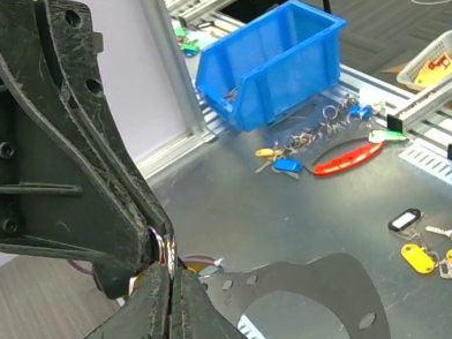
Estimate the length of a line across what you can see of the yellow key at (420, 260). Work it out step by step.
Actual span ≈ 4.6 cm
Endpoints: (405, 245), (432, 271)
Apparent span = sqrt((432 - 405)^2 + (271 - 245)^2) = 37 px
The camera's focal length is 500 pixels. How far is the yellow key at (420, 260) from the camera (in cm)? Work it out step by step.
Distance = focal length * actual span / apparent span = 500 * 4.6 / 37 = 62.2 cm
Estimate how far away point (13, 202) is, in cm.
19.9
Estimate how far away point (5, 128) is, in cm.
19.6
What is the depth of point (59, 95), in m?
0.186
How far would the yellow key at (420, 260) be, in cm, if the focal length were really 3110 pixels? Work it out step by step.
Distance = focal length * actual span / apparent span = 3110 * 4.6 / 37 = 386.6 cm
